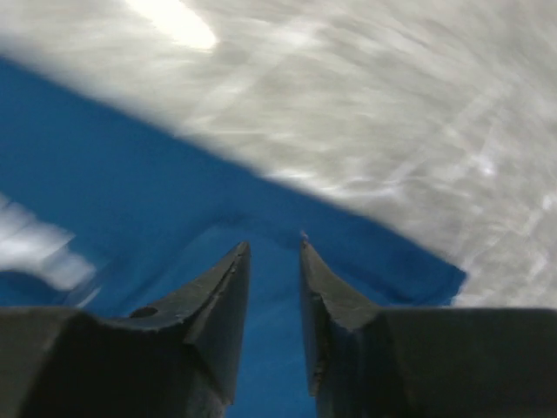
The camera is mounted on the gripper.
Is the blue fabric near [157, 205] less than 3 inches away from the gripper tips or not? Answer yes or no.
No.
